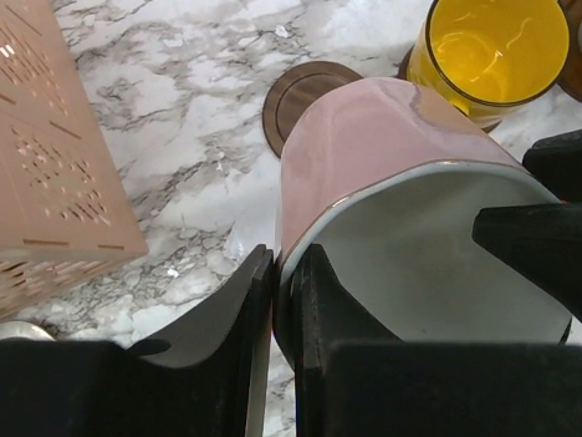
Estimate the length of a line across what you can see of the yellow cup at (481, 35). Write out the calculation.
True span ≈ 8.7 cm
Edges: (432, 4), (555, 82)
Span in the image = √((555 − 432)² + (82 − 4)²) = 146 px
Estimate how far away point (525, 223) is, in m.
0.115
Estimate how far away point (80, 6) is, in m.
0.390
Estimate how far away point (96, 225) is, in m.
0.290
